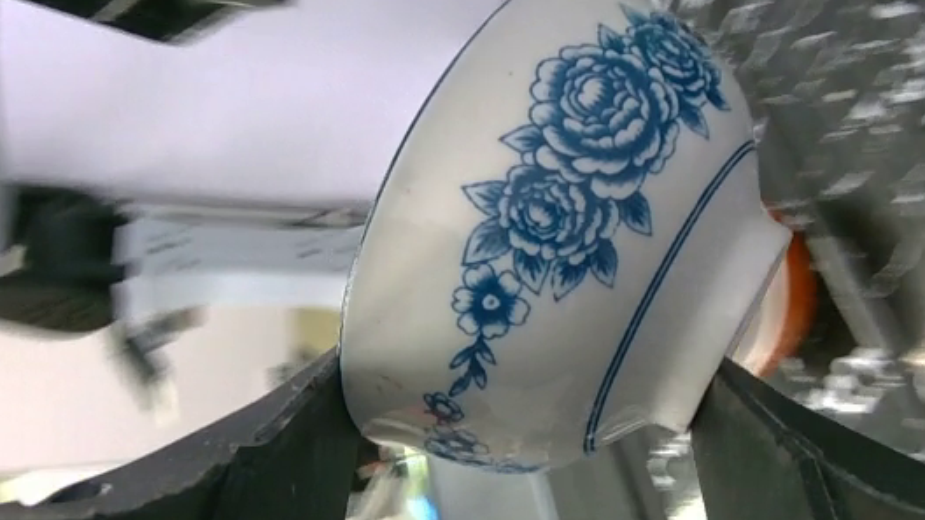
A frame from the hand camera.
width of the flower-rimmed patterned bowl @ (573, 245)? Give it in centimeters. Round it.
7
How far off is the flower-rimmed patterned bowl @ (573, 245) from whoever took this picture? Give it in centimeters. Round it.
11
